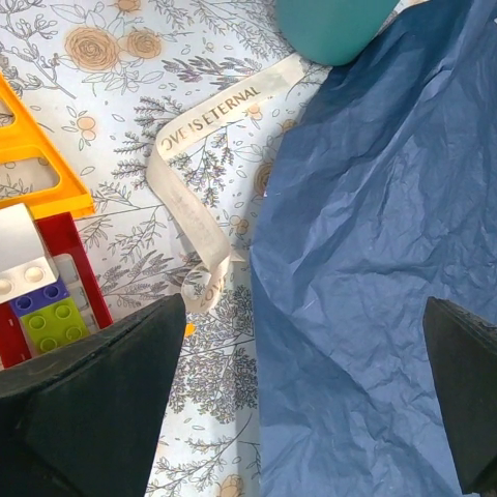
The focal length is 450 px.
Question: If you covered the half of the photo that does show the part of the blue paper located at (x=398, y=216), which half would stay visible, right or left?
Answer: left

Question: If this photo were placed immediately to the right of another photo, would the blue paper located at (x=398, y=216) be closer to the join than to this photo's outer edge?
Answer: no

